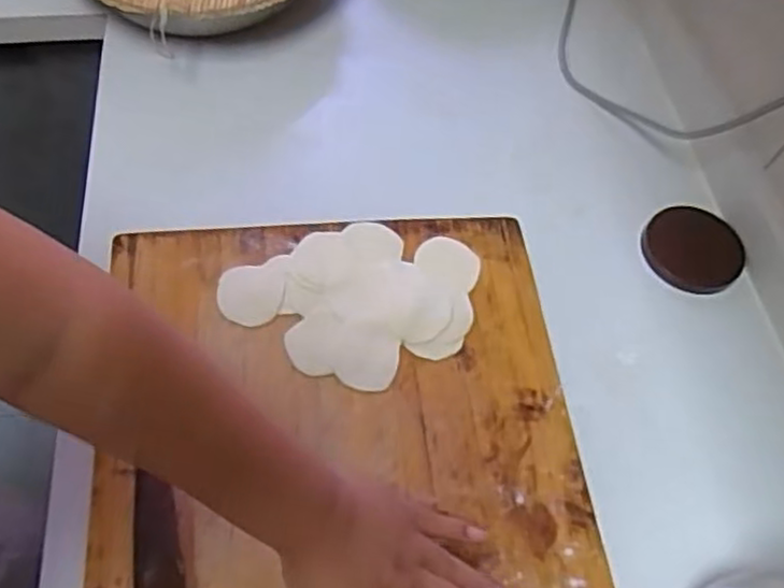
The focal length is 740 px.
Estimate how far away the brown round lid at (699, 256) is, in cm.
65.1
